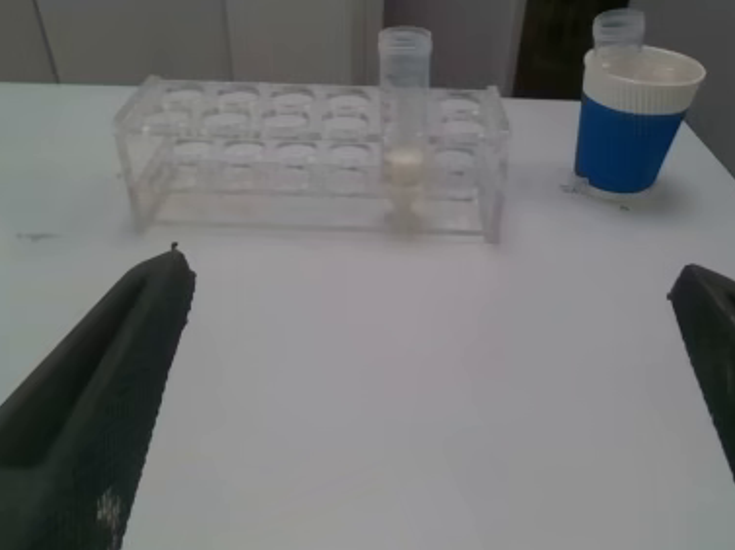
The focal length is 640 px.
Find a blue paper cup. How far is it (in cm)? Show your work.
Position in the image: (642, 92)
Edge pixels: (632, 194), (647, 47)
Size in the image = sqrt((647 - 632)**2 + (194 - 47)**2) = 148 px
Physical size ~ 9.9 cm
Distance from the camera = focal length * physical size / size in the image = 640 * 9.9 / 148 = 42.8 cm
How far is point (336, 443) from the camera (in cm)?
28.7
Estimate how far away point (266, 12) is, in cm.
119.6
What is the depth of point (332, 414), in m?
0.300
